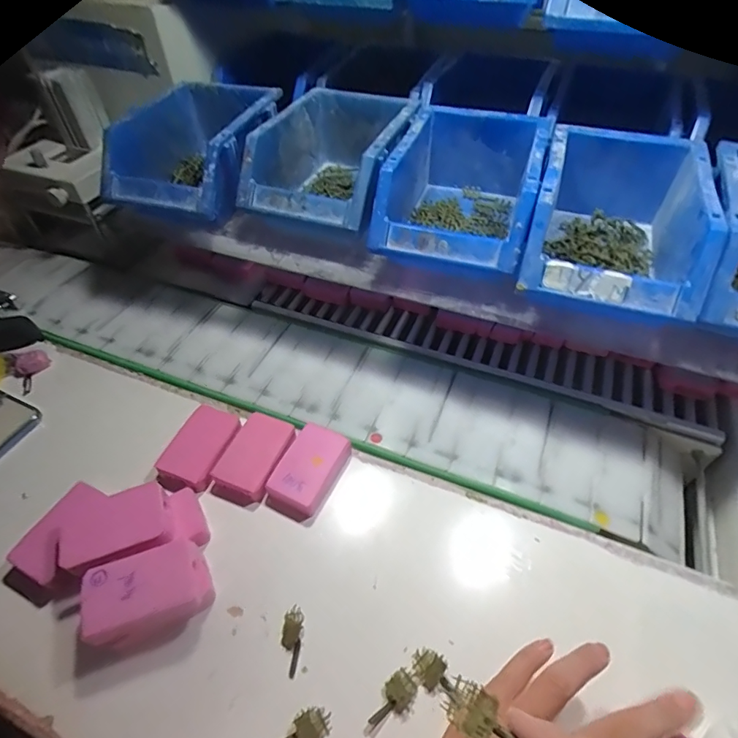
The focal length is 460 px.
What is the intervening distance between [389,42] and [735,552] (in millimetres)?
655

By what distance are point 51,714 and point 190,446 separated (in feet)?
0.634

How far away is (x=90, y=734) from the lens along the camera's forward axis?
0.942 ft

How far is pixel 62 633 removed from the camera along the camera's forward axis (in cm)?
32.5

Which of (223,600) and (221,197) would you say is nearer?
(223,600)

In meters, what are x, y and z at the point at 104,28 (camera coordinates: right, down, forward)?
(-0.272, -0.352, 0.478)

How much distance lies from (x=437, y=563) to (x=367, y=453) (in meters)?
0.436

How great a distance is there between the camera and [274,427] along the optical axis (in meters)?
0.408

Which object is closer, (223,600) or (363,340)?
(223,600)

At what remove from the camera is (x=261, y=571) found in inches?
13.69

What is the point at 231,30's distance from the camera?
0.512 m

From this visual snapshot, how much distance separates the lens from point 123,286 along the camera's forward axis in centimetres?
58.6

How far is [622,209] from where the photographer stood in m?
0.438

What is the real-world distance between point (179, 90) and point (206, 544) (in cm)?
44.9

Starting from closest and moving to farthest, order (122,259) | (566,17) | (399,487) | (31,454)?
(566,17), (31,454), (122,259), (399,487)

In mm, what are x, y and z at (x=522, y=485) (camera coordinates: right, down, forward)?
(127, 96, 383)

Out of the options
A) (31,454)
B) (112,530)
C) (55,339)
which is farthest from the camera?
(55,339)

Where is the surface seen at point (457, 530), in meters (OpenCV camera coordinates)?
(0.145, 0.264, 0.756)

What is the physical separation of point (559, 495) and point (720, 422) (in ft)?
0.614

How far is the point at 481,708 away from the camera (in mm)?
185

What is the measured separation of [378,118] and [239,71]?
0.674 ft

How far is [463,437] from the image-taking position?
413mm

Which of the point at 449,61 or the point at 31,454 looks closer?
the point at 31,454
